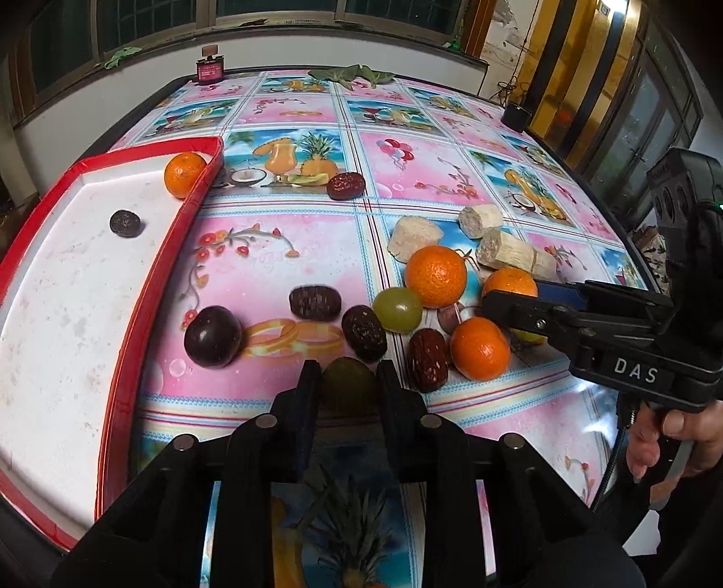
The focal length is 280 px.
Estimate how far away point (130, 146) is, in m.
0.24
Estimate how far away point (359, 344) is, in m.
0.13
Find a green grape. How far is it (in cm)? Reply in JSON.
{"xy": [397, 307], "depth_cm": 13.3}
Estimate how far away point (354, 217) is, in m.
0.19
